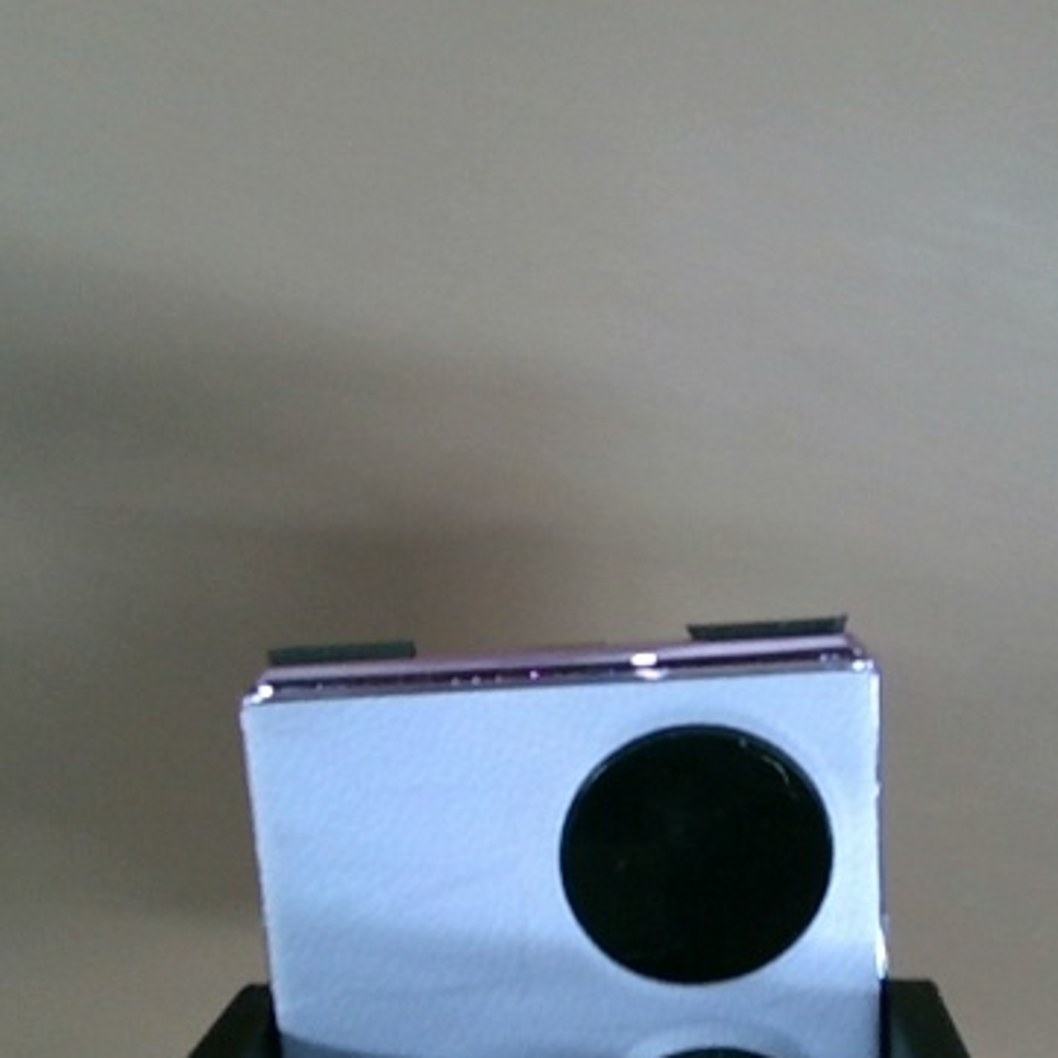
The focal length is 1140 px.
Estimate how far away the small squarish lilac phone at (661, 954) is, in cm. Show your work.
Actual span ≈ 7.3 cm
Edges: (270, 963), (883, 949)
Span in pixels = √((883 - 270)² + (963 - 949)²) = 613 px
Depth = focal length · actual span / span in pixels = 1140 · 7.3 / 613 = 13.6 cm
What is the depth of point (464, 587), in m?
0.248
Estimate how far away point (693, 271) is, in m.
0.238
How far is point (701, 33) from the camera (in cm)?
22.7
